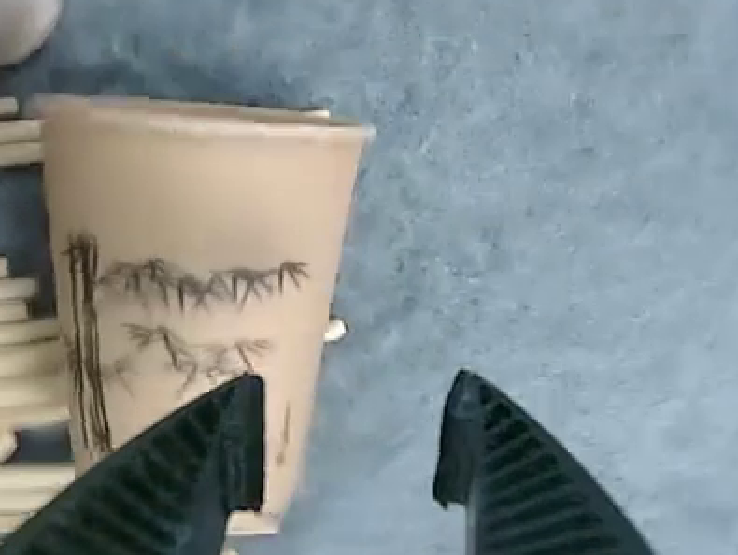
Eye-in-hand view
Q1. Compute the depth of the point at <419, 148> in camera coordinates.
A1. 22.7 cm.

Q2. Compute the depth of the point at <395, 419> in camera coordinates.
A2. 23.7 cm.

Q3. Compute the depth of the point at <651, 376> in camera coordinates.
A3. 24.0 cm.

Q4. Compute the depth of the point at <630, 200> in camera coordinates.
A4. 23.2 cm.

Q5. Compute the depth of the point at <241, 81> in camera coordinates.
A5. 22.1 cm.

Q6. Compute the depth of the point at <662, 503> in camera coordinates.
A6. 24.5 cm.

